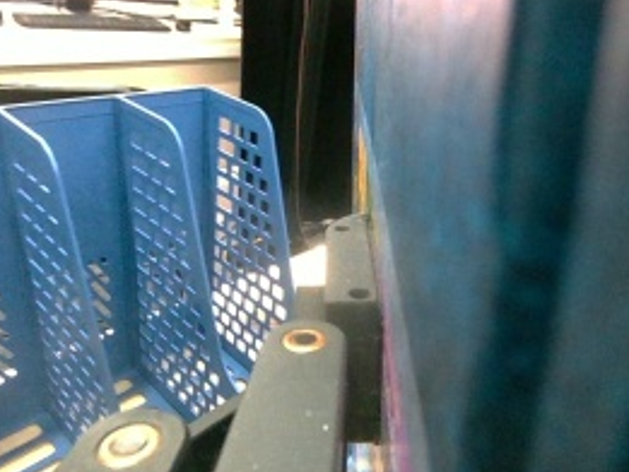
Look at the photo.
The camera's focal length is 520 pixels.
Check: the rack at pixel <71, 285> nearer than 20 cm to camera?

No.

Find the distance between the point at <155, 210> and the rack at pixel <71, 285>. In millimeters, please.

92 mm.

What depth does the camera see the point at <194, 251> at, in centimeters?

38.7 cm.

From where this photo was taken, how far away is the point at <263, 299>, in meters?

0.491 m.

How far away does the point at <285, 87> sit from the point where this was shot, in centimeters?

167.7 cm.

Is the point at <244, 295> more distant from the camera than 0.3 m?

Yes.

